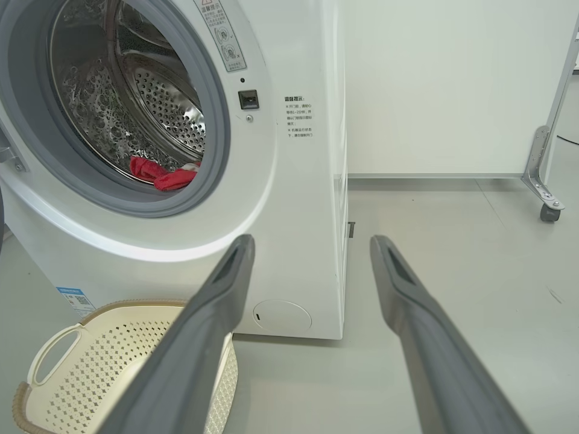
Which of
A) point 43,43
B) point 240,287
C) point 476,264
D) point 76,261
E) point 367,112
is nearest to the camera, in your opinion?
point 240,287

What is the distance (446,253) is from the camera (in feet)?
2.370

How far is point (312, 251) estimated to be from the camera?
1.363 feet

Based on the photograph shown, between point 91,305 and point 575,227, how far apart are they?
1.168m

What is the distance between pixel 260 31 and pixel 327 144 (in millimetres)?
126

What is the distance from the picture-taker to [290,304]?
48.9 cm

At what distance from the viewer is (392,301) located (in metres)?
0.080

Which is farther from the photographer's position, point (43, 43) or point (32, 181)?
point (32, 181)

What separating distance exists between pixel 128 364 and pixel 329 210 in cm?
48.2

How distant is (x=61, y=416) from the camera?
427mm

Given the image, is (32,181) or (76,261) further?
(76,261)

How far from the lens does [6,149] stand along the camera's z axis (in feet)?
1.367

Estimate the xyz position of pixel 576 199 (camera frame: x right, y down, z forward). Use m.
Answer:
(0.861, -0.052, 0.837)

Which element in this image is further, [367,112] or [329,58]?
[367,112]

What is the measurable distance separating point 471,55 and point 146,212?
822 mm

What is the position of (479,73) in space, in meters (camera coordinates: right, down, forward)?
(0.490, -0.369, 0.734)

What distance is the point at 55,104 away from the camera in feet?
1.435

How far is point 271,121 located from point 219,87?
6.6 cm

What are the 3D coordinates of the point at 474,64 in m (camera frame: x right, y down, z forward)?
(0.469, -0.389, 0.724)

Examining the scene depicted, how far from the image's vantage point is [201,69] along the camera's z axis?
1.034 feet

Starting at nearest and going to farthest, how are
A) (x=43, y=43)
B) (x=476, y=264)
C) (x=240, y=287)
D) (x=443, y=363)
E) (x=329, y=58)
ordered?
(x=443, y=363) → (x=240, y=287) → (x=329, y=58) → (x=43, y=43) → (x=476, y=264)

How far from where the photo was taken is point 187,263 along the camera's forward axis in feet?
1.546

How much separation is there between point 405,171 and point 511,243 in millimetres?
360
